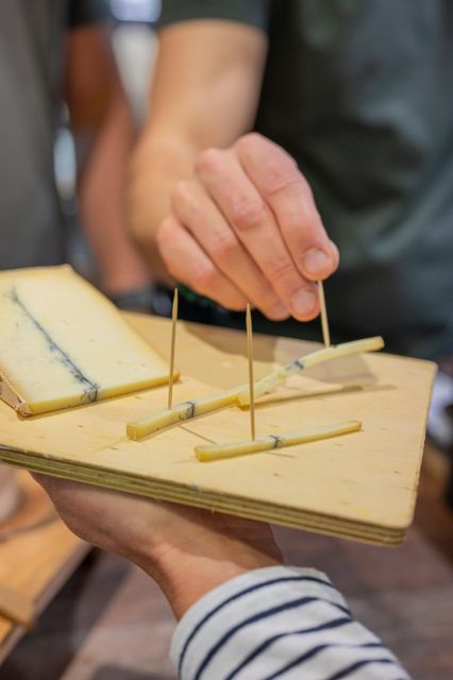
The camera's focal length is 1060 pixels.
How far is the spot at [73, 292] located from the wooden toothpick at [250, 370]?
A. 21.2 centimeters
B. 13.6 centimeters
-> B.
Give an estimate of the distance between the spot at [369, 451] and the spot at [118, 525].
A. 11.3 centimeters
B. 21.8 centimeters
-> A.
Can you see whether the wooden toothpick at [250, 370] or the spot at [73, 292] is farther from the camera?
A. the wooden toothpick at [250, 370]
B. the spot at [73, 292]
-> B.
